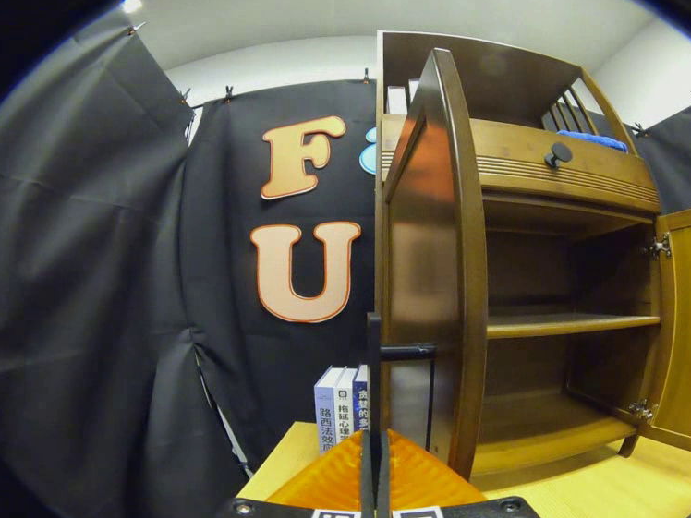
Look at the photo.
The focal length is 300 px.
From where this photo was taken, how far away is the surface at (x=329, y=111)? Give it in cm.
around 93.9 centimetres
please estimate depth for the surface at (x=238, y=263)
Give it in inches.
around 35.0 inches
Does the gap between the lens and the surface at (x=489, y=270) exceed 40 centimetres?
yes
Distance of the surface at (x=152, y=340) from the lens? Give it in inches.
around 25.4 inches
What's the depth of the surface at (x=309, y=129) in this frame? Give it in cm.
around 92.2 centimetres
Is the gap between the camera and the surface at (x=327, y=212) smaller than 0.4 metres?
no
